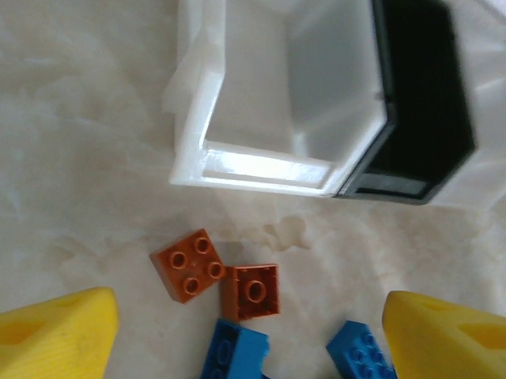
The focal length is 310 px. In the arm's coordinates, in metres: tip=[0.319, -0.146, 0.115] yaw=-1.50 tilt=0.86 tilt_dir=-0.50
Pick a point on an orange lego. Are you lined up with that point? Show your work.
Orange lego: pixel (188, 266)
Going straight down, the gripper lands at: (153, 286)
Error right in the picture ≈ 0.014 m
Error up in the picture ≈ 0.011 m
Picture right, in the arm's axes = (cos(yaw), sin(yaw)) = (cos(-1.50), sin(-1.50)) = (0.071, -0.997)
Picture up, in the arm's axes = (-sin(yaw), cos(yaw)) = (0.997, 0.071)
Move = error right × picture right + error up × picture up = 0.014 × (0.071, -0.997) + 0.011 × (0.997, 0.071) = (0.012, -0.013) m
Goal = tip + move = (0.319, -0.146) + (0.012, -0.013) = (0.331, -0.159) m
Length of the move = √(0.012² + (-0.013)²) = 0.018 m
Lined up (within 0.02 m)? 0.018 < 0.02, so yes
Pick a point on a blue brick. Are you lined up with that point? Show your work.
Blue brick: pixel (238, 350)
Going straight down, the gripper lands at: (153, 286)
Error right in the picture ≈ 0.040 m
Error up in the picture ≈ -0.034 m
Picture right, in the arm's axes = (cos(yaw), sin(yaw)) = (cos(-1.50), sin(-1.50)) = (0.071, -0.997)
Picture up, in the arm's axes = (-sin(yaw), cos(yaw)) = (0.997, 0.071)
Move = error right × picture right + error up × picture up = 0.040 × (0.071, -0.997) + (-0.034) × (0.997, 0.071) = (-0.031, -0.042) m
Goal = tip + move = (0.319, -0.146) + (-0.031, -0.042) = (0.288, -0.188) m
Length of the move = √((-0.031)² + (-0.042)²) = 0.052 m
Lined up (within 0.02 m)? 0.052 ≥ 0.02, so no
